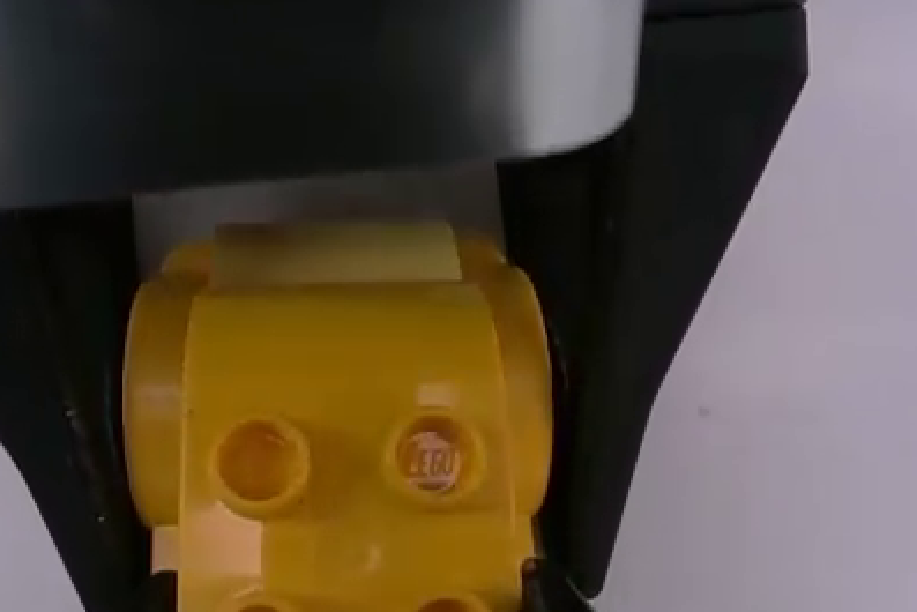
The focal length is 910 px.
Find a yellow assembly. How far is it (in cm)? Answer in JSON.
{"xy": [336, 382], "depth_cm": 8.4}
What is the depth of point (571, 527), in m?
0.111
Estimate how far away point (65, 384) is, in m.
0.095
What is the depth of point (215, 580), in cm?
8.2
